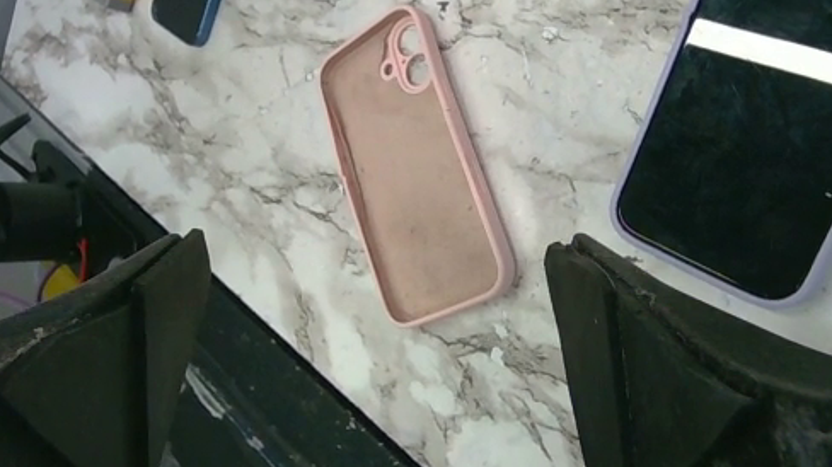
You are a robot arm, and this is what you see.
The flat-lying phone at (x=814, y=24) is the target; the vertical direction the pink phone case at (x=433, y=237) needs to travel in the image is up.
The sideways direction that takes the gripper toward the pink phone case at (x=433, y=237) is right.
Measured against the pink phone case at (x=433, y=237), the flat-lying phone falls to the right in the image.
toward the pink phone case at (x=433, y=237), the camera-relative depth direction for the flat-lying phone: farther
